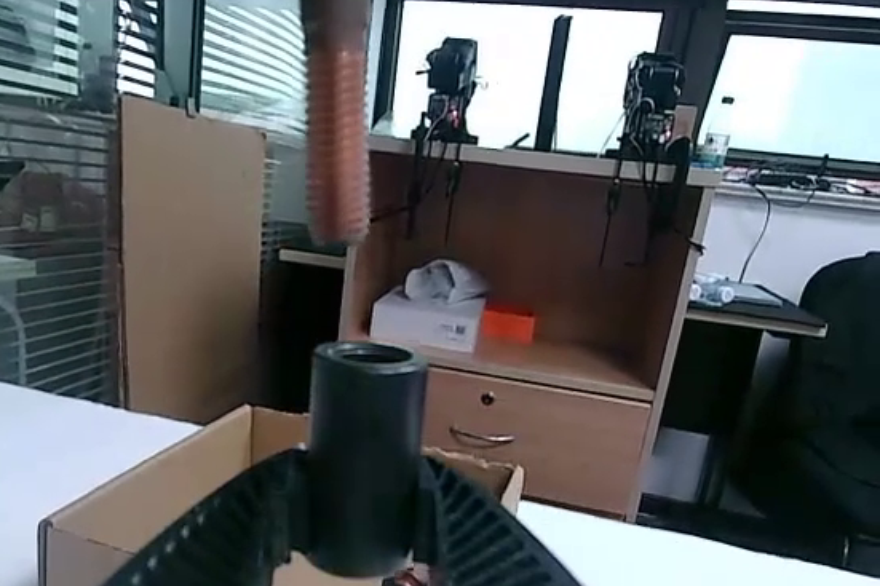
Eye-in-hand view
Need to know the nearer one: the box @ (122, 514) or the upright black sleeve @ (368, 455). Reply in plain English.

Of the box @ (122, 514) and the upright black sleeve @ (368, 455), the shallower in depth is the upright black sleeve.

What is the longest dimension of the upright black sleeve @ (368, 455) in cm? Reply in plain English.

A ruler laid along the upright black sleeve @ (368, 455) would read about 4.1 centimeters.

Estimate how far the box @ (122, 514) lies from the upright black sleeve @ (368, 455) in the physical scene. [cm] Reply in plain English.

distance from the upright black sleeve @ (368, 455) to the box @ (122, 514) is roughly 21.4 centimeters

